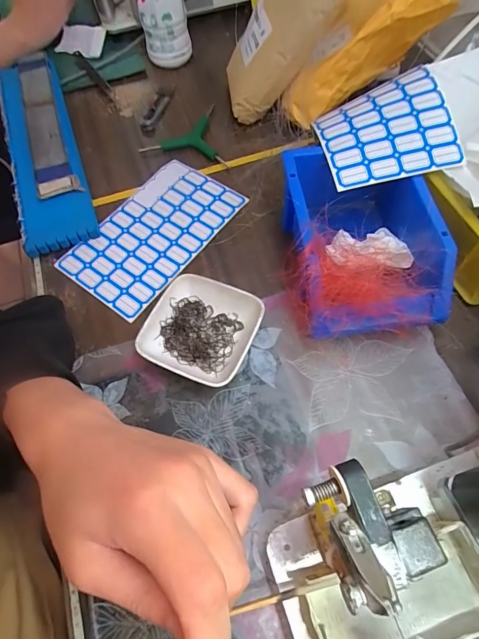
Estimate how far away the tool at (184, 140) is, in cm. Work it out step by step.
Edge pixels: (139, 151), (217, 151)
Actual span parallel to the image plane: about 10.1 cm
Span in pixels = 217 - 139 = 78 px
Focal length: about 380 px
Distance from the camera = focal length * actual span / span in pixels = 380 * 10.1 / 78 = 49.2 cm
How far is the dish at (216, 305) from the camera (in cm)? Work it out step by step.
Edge pixels: (155, 305), (248, 350)
Actual span parallel to the image plane: about 9.8 cm
Span in pixels = sqrt((248 - 155)^2 + (350 - 305)^2) = 103 px
Distance from the camera = focal length * actual span / span in pixels = 380 * 9.8 / 103 = 36.2 cm
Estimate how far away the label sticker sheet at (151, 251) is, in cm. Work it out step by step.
Edge pixels: (208, 176), (92, 295)
Actual span parallel to the image plane: about 18.8 cm
Span in pixels = sqrt((208 - 92)^2 + (295 - 176)^2) = 166 px
Distance from the camera = focal length * actual span / span in pixels = 380 * 18.8 / 166 = 43.0 cm
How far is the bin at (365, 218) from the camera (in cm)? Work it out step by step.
Edge pixels: (320, 146), (320, 337)
Actual span parallel to the image plane: about 18.2 cm
Span in pixels = 337 - 146 = 191 px
Distance from the camera = focal length * actual span / span in pixels = 380 * 18.2 / 191 = 36.2 cm
